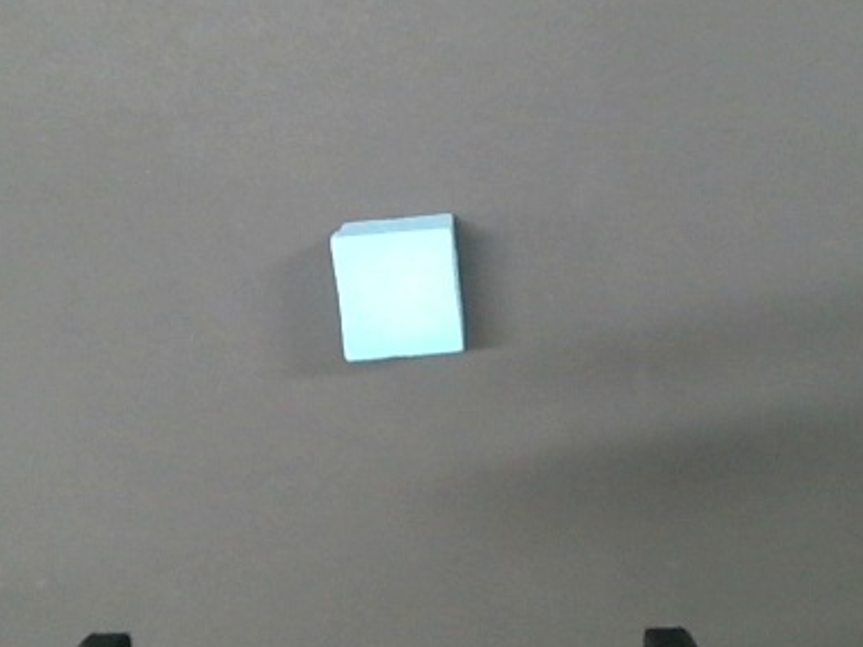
Compute the depth of the blue block in camera coordinates. Tell me briefly.
=> The camera is separated from the blue block by 42.0 centimeters.
Not the length, the width: how wide is the blue block? Tell me briefly.
=> A gripper closing on the blue block needs an opening of about 5.8 centimeters.
